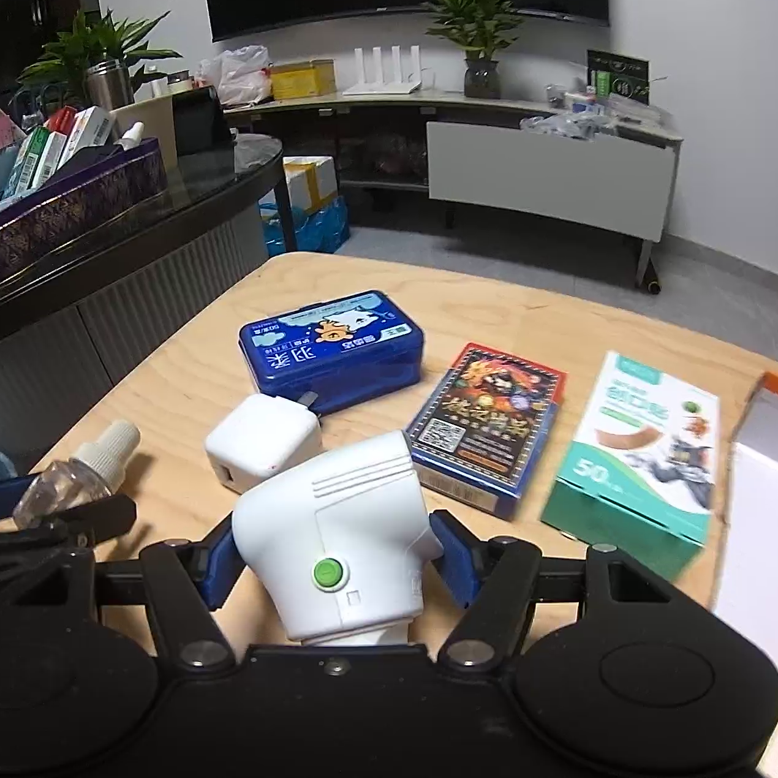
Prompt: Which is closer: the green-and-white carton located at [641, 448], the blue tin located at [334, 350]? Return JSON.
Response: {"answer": "green-and-white carton"}

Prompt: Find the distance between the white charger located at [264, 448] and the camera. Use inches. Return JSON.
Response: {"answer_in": 7.3}

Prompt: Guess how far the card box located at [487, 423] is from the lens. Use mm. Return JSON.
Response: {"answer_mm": 197}

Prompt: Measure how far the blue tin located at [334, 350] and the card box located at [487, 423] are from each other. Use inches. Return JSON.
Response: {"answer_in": 3.2}

